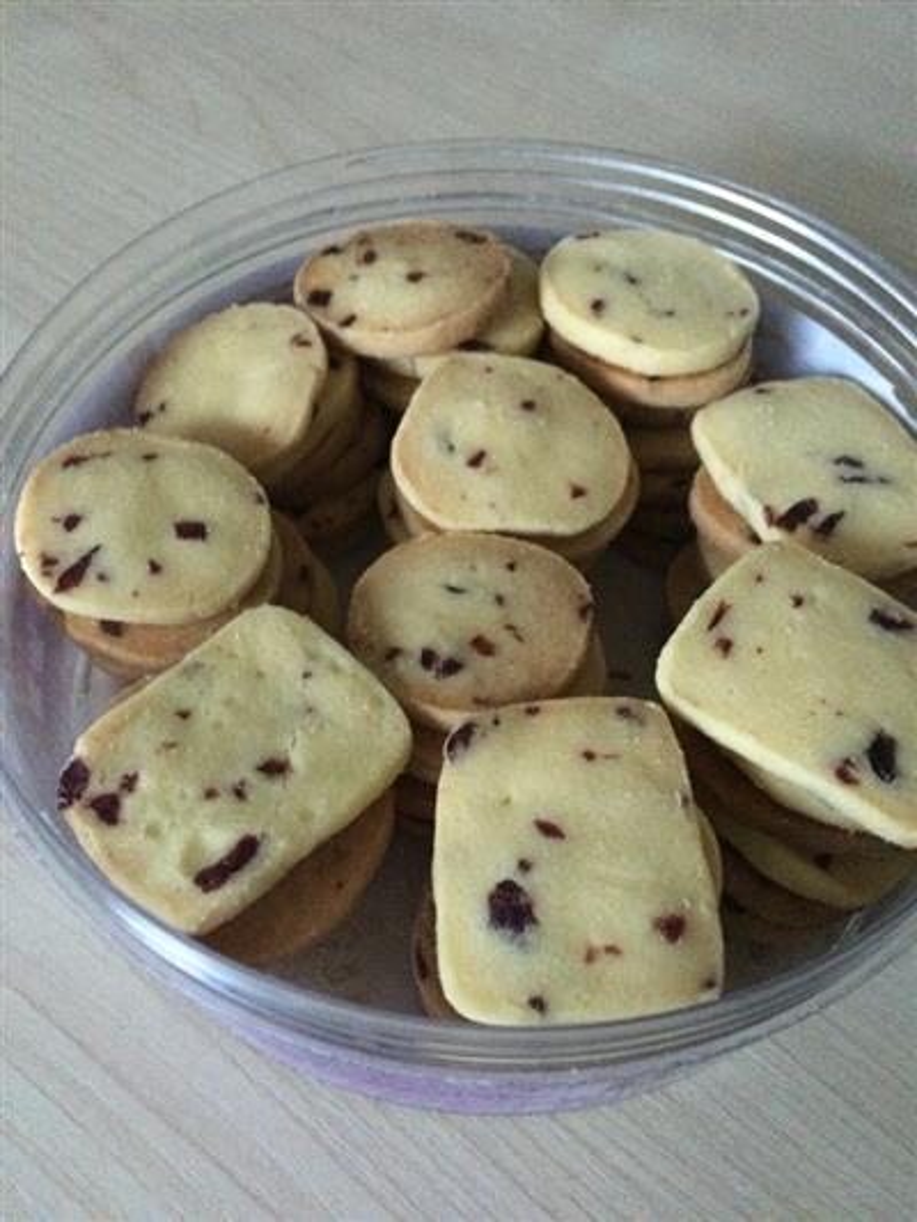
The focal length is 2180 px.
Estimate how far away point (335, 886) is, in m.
0.335
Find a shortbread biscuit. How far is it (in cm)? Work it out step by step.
Location: (230, 769)
Opposite edges: (97, 865), (367, 672)
Size in pixels = √((367 − 97)² + (865 − 672)²) = 332 px
Actual size ≈ 5.0 cm
Distance = focal length × actual size / size in pixels = 2180 × 5.0 / 332 = 32.8 cm
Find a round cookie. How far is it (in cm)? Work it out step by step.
Location: (140, 528)
Opposite edges: (17, 521), (271, 535)
Size in pixels = √((271 − 17)² + (535 − 521)²) = 254 px
Actual size ≈ 4.2 cm
Distance = focal length × actual size / size in pixels = 2180 × 4.2 / 254 = 36.0 cm
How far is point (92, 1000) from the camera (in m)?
0.356
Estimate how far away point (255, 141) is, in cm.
46.6
